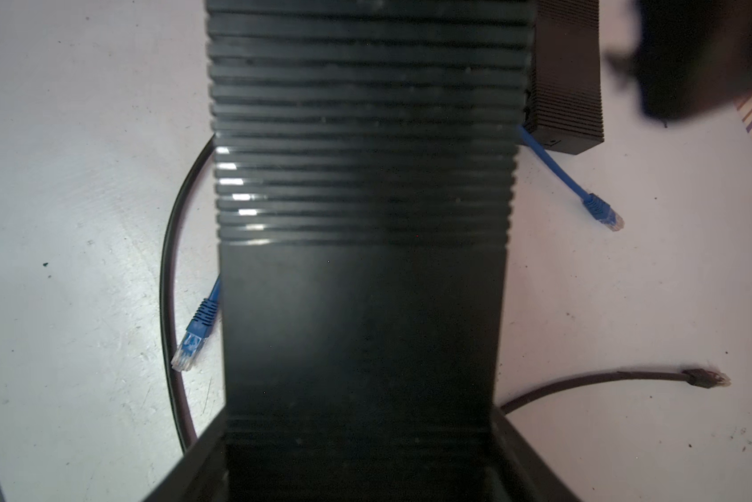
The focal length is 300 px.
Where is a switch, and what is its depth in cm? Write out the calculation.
Pixel: (359, 152)
Opposite edges: (218, 234), (507, 234)
Span in the image = 507 - 218 = 289 px
Actual span ≈ 6.3 cm
Distance = focal length * actual span / span in the image = 300 * 6.3 / 289 = 6.5 cm
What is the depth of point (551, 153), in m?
0.275
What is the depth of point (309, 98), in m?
0.060
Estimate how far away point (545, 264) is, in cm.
26.1
